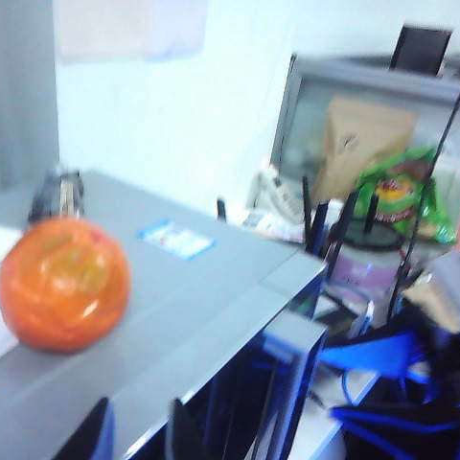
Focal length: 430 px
The separation between the fingertips and the small round bright orange fruit measures 0.147m.
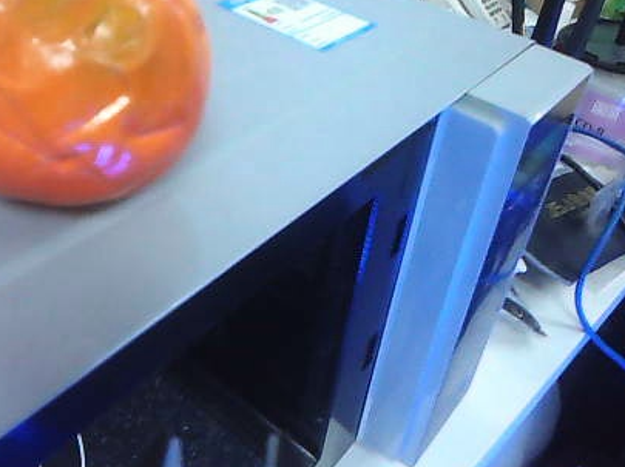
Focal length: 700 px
The separation between the fingertips and the glossy orange measures 0.101m.
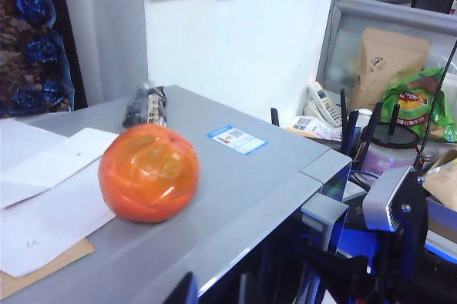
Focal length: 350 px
The separation between the fingertips and the small round bright orange fruit measures 0.168m.
